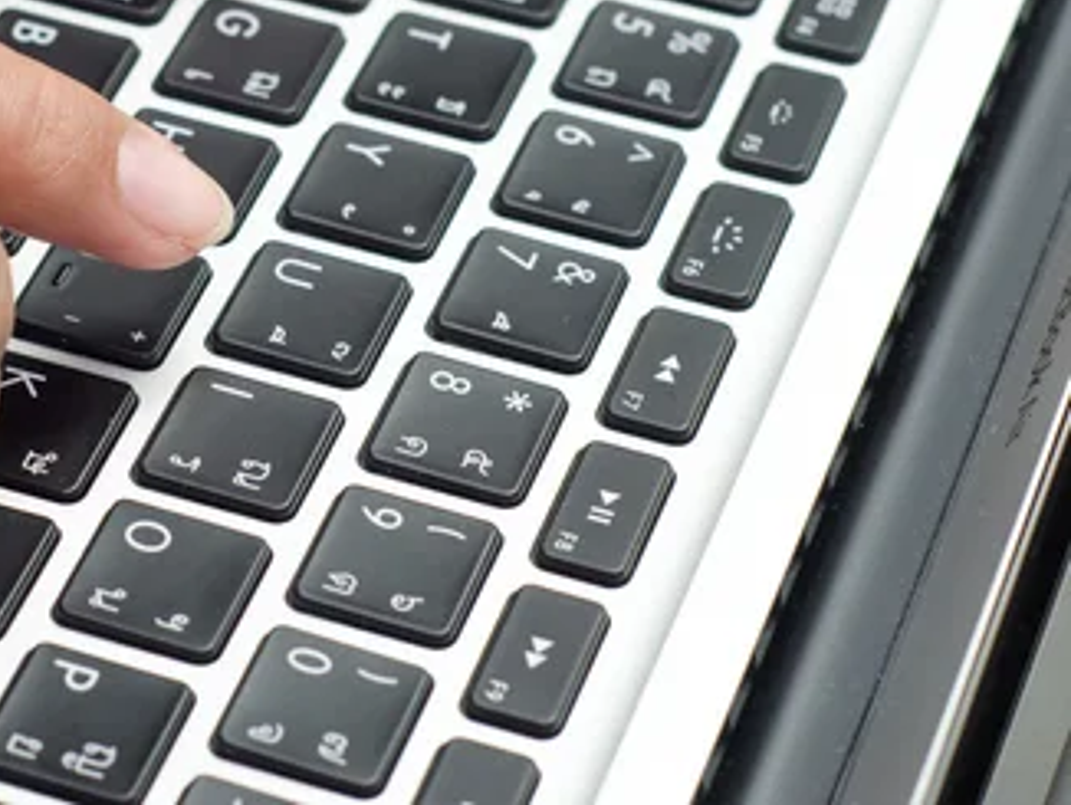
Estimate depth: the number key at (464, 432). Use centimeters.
34.2
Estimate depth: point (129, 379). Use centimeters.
34.9
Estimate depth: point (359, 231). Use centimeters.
36.0
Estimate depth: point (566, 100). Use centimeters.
37.3
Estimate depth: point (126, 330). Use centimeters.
35.2
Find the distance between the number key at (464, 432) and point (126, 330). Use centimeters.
3.2
